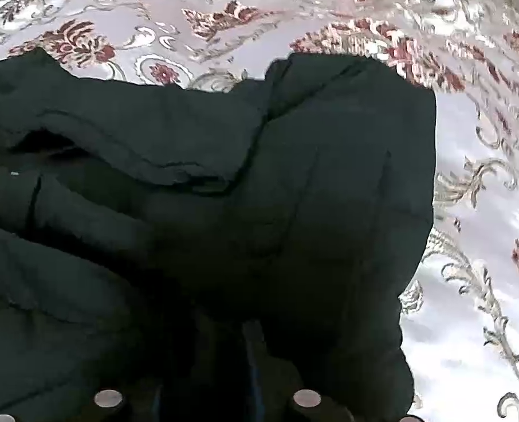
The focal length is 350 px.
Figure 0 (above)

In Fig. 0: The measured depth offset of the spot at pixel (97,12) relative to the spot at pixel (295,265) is 301 millimetres.
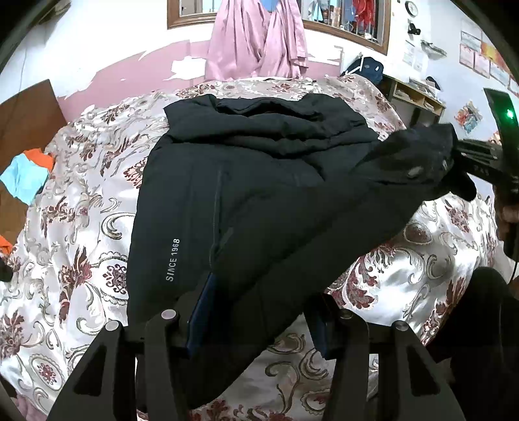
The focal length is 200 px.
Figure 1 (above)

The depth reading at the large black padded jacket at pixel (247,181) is 268 millimetres.
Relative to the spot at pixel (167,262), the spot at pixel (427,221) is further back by 113 millimetres.
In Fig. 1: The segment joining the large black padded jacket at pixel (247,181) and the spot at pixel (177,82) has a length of 1196 millimetres.
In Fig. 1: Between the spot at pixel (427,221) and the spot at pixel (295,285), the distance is 383 millimetres.
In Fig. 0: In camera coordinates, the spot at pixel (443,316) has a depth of 200 millimetres.
